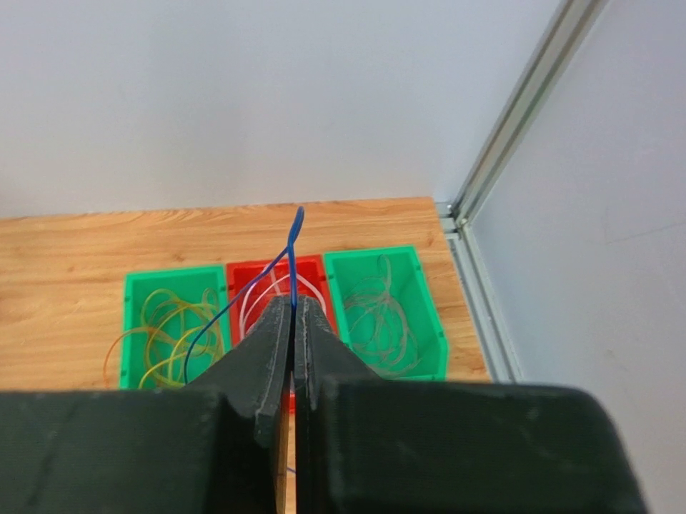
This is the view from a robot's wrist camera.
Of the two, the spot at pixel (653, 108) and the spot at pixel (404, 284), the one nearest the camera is the spot at pixel (653, 108).
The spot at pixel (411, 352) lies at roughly sixty centimetres from the camera.
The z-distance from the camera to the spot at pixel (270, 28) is forty-six centimetres.
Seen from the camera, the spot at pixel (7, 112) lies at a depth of forty-nine centimetres.
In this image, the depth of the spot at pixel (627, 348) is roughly forty-eight centimetres.
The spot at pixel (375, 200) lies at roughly seventy-four centimetres from the camera.
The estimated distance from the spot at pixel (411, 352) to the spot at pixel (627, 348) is twenty-three centimetres.
